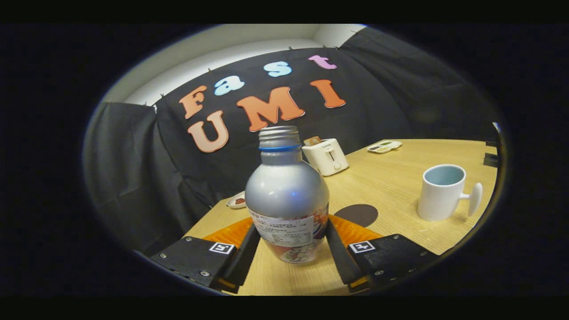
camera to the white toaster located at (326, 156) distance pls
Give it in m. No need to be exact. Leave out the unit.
0.47
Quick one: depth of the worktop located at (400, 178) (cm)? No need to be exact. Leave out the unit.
26
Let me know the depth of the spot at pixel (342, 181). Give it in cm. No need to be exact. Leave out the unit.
39
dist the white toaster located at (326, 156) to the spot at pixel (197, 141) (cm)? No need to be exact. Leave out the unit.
67
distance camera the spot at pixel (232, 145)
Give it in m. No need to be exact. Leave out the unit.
0.70
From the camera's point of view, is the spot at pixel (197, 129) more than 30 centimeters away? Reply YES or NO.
YES.
